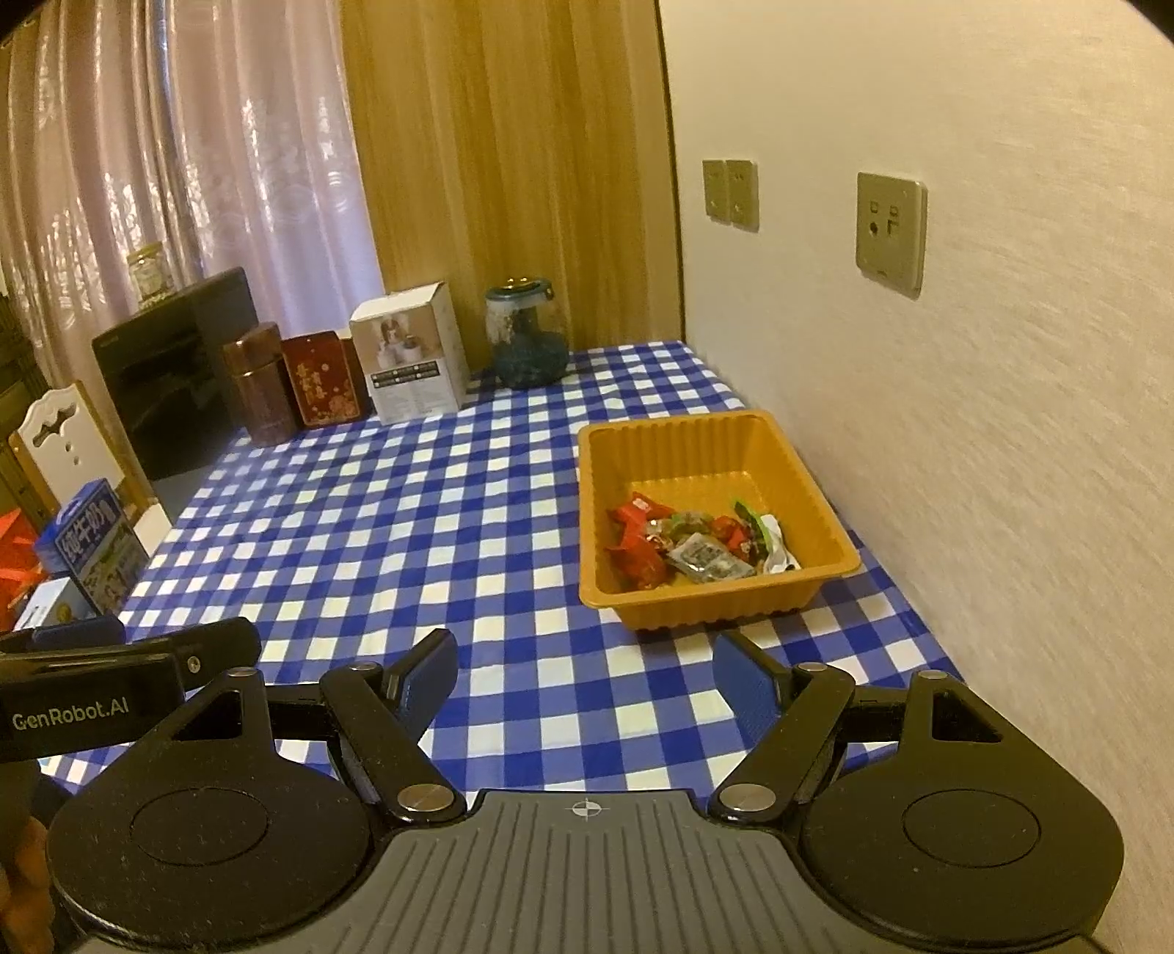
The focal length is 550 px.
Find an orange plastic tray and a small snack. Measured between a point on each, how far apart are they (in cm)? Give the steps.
Orange plastic tray: at (698, 461), depth ~ 59.4 cm
Small snack: at (698, 558), depth ~ 46.0 cm
Difference across the image ~ 9.7 cm
Depth difference = 59.4 - 46.0 = 13.4 cm
Total distance = sqrt(difference across the image**2 + depth difference**2) = sqrt(9.7**2 + 13.4**2) = 16.5 cm
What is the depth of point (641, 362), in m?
0.88
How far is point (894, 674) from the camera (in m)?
0.36
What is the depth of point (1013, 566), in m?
0.28
